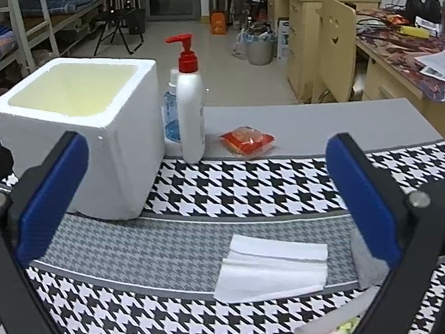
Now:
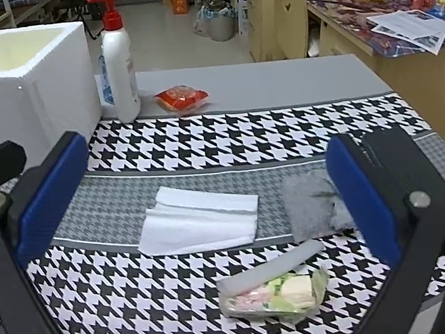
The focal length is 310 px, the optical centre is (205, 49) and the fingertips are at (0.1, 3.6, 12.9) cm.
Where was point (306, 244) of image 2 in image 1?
[370, 290]
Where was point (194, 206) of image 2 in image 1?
[267, 255]
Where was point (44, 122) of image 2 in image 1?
[119, 171]
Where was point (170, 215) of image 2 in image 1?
[245, 264]
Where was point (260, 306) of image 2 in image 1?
out of view
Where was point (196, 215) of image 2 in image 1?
[270, 263]
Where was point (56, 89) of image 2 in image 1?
[131, 135]
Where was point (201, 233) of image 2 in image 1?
[276, 281]
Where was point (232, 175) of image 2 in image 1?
[301, 223]
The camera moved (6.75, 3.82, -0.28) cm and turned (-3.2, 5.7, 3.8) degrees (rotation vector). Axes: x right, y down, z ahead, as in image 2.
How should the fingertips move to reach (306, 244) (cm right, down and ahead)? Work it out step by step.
Match in image 1: (370, 290)
Lens distortion: too large to triangulate
Depth: about 24.1 cm
Right of the camera: about 9.7 cm
Down from the camera: about 18.7 cm
From the fingertips = (right, down, depth) - fingertips = (9.7, 18.7, 24.1) - (0.1, 3.6, 12.9) = (9.6, 15.1, 11.2) cm
Would closing now pinch that exact spot? no
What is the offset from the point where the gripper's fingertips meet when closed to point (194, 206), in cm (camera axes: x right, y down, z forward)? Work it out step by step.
Match in image 1: (267, 255)
Lens distortion: too large to triangulate
Depth: about 30.6 cm
Right of the camera: about -1.2 cm
Down from the camera: about 17.2 cm
From the fingertips = (right, down, depth) - fingertips = (-1.2, 17.2, 30.6) - (0.1, 3.6, 12.9) = (-1.3, 13.6, 17.7) cm
Would closing now pinch that exact spot? no
